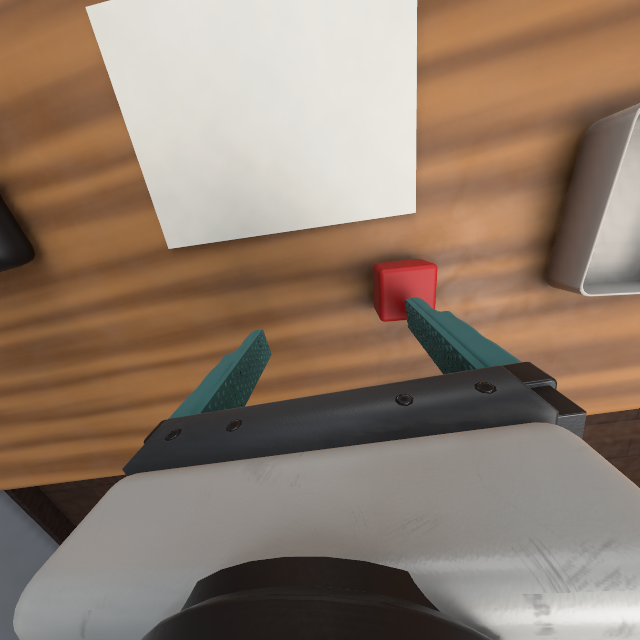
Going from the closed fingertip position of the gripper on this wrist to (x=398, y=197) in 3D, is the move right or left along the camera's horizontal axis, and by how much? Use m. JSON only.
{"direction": "right", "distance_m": 0.052}

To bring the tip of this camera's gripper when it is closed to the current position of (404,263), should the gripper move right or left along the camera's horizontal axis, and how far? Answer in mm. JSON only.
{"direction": "right", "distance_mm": 57}

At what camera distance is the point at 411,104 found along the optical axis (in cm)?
16.9

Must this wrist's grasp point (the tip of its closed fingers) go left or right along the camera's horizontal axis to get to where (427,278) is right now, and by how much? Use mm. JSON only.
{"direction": "right", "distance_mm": 70}

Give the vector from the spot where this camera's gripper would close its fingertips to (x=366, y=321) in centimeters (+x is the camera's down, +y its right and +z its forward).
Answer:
(-0.5, 3.5, 4.8)

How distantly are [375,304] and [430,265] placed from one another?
55 millimetres

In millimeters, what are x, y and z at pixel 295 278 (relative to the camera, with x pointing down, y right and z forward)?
(-39, -23, 223)

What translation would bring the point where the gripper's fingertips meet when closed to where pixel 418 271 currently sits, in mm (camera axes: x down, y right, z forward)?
(-43, 63, -9)

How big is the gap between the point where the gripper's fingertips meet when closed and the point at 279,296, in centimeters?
7.4

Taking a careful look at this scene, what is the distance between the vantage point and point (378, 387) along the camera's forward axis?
7.2cm

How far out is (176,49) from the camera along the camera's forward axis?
0.546ft

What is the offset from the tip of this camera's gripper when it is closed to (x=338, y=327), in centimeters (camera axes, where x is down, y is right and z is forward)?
(0.1, 0.7, 5.2)

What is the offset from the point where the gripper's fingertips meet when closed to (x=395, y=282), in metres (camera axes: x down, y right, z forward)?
(-0.035, 0.047, -0.005)

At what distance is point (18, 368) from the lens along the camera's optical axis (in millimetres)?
281

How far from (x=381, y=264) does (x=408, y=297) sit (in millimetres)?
37

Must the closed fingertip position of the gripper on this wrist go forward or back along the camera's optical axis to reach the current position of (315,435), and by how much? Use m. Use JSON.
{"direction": "back", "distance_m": 0.125}

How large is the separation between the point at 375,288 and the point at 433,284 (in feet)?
0.149

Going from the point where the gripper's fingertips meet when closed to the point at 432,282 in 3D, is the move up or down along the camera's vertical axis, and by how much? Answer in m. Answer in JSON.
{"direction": "up", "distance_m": 0.035}

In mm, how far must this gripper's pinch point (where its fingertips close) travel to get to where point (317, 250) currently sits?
76

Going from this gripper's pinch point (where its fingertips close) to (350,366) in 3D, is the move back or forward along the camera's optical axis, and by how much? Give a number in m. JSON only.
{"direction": "forward", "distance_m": 0.068}
